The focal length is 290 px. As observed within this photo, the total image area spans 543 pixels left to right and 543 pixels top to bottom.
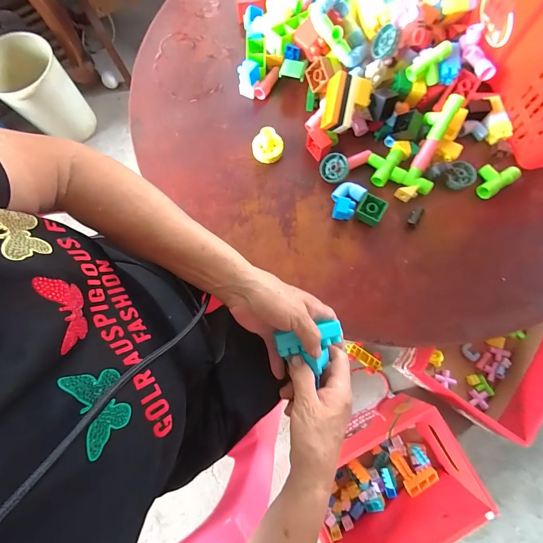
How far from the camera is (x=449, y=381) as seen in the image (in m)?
0.891

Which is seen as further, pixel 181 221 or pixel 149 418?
pixel 181 221

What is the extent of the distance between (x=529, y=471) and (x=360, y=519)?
0.528 metres

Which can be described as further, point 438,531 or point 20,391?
point 438,531

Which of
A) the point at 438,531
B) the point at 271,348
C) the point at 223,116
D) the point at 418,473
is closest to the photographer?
the point at 271,348

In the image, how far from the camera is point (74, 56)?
3.532ft

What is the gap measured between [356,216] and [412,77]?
0.723 feet

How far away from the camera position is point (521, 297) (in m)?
0.392

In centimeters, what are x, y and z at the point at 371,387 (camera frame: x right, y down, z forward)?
(30.5, 35.2, 89.9)

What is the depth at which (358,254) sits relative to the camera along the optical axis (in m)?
0.403

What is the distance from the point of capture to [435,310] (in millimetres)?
377

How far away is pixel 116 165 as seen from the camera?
0.273 meters

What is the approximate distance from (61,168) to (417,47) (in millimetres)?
483

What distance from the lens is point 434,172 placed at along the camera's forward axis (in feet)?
1.318

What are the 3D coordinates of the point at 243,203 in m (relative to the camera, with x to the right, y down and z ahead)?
(-0.040, -0.098, 0.416)

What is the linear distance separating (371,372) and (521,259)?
0.575m

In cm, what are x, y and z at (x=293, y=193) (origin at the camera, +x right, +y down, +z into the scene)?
(3.1, -11.4, 42.0)

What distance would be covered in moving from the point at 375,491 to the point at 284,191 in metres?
0.875

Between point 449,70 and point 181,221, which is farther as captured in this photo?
point 449,70

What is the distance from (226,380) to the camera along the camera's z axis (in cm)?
37.8

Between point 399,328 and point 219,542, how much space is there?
30.7 cm

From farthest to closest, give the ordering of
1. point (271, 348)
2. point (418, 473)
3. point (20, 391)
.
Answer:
point (418, 473), point (271, 348), point (20, 391)

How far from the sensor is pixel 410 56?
1.403 feet
